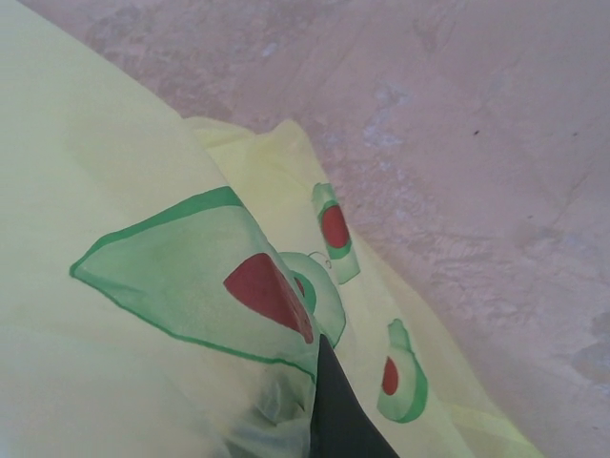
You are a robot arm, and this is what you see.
Is the spot at pixel column 433, row 97 at a shallower depth than the spot at pixel column 559, row 441? Reply YES or NO.
Answer:
NO
the depth at the spot at pixel column 456, row 226, in cm? A rough figure will do. Leave out the unit.
Answer:
27
Tell me how far into the scene the spot at pixel column 575, row 165 sits, measured from the camera. In cm, please. A rough figure will do. Leave out the unit.
Answer:
27
What distance separates the spot at pixel column 412, row 122 from the camera, in cm? A rough figure will do. Leave out the unit.
Answer:
29
Please report the distance between the lens and the spot at pixel column 481, row 256. In cm, please. A rough figure will do. Leave out the unit.
Answer:
27
Camera distance of the spot at pixel column 574, row 206, in cm? A rough figure will do. Leave out the unit.
Answer:
27
